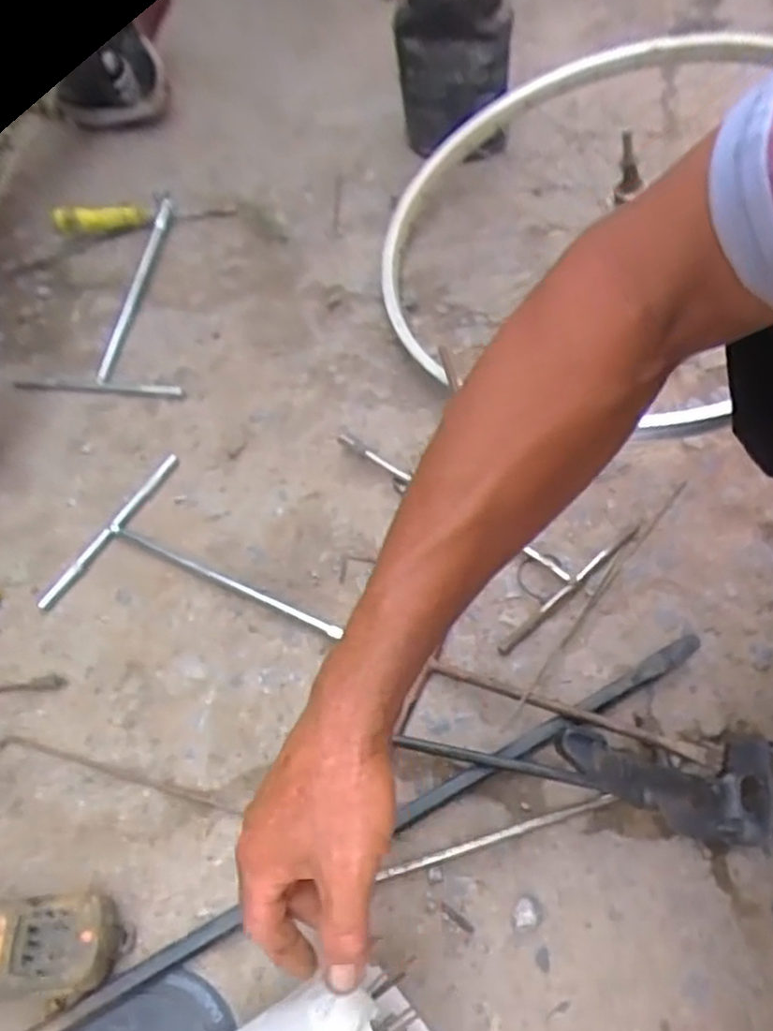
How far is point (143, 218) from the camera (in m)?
0.847
